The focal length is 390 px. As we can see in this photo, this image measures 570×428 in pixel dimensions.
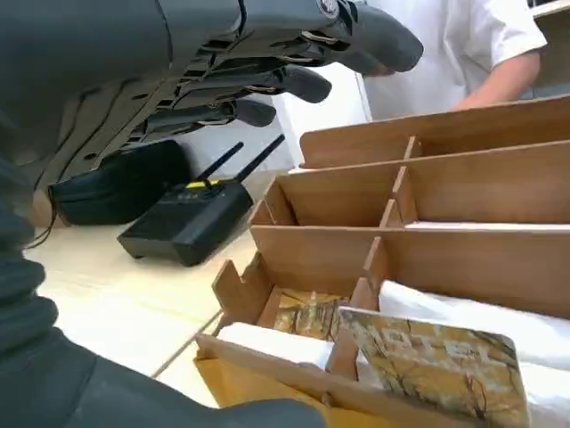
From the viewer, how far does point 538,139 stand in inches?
7.94

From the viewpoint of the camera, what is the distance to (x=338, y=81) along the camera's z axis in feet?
1.837

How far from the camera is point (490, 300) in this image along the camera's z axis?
7.51 inches

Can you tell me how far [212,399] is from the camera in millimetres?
285

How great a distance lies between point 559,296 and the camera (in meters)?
0.169

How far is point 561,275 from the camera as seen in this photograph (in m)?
0.164

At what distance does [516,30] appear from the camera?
65.8cm

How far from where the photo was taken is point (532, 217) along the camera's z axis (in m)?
0.206

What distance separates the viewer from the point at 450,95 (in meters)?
0.770
